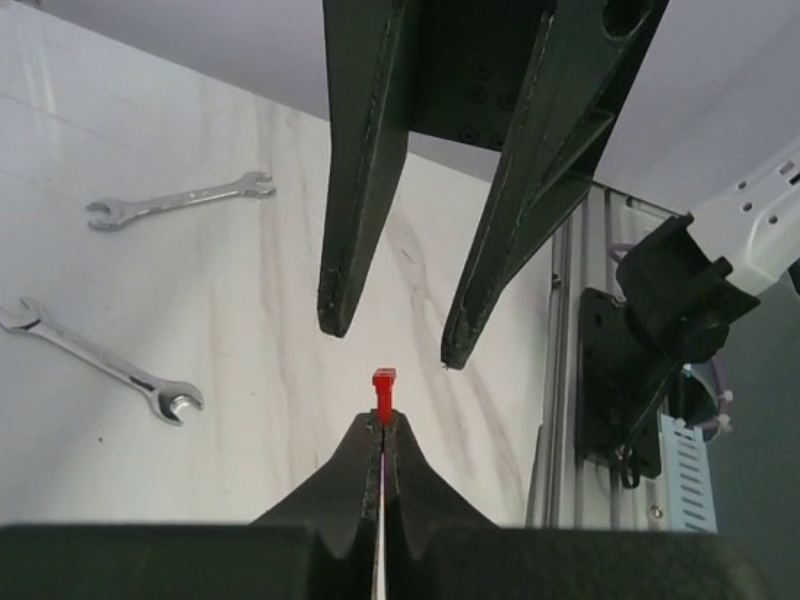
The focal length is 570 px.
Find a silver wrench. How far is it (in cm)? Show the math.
Position in the image: (167, 394)
Opposite edges: (2, 308), (183, 405)
Apparent size = √((183 - 2)² + (405 - 308)²) = 205 px
Physical size ≈ 14.8 cm
Distance from the camera = focal length × physical size / apparent size = 570 × 14.8 / 205 = 41.2 cm
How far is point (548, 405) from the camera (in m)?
0.47
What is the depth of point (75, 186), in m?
0.49
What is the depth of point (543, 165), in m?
0.13
